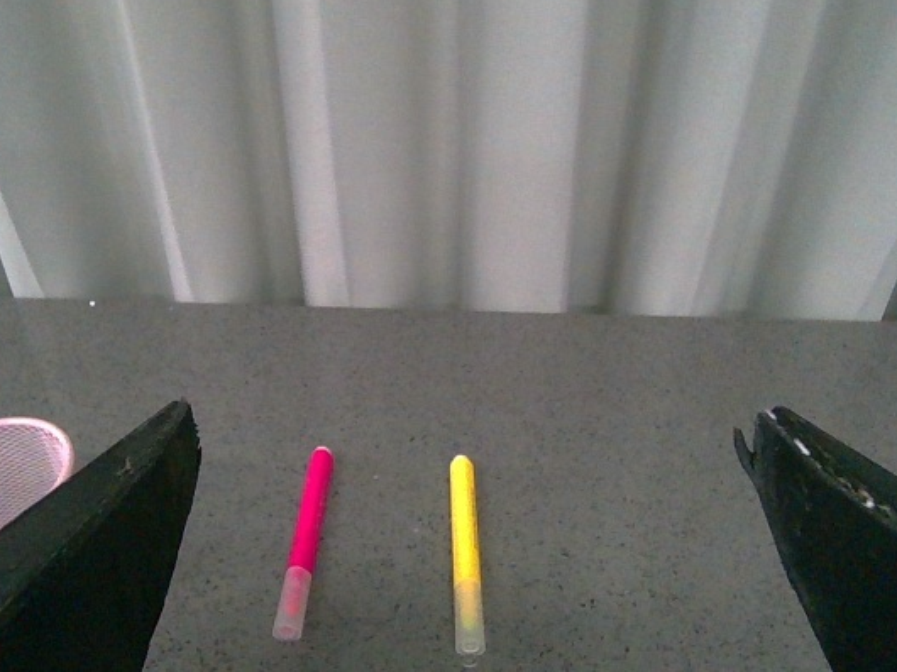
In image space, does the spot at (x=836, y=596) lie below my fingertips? yes
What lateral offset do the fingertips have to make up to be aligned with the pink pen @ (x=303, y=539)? 72 mm left
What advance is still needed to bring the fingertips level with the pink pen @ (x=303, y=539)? approx. 196 mm
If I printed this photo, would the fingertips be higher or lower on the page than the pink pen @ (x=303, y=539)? higher
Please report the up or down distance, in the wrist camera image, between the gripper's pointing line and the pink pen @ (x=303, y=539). 274 mm down
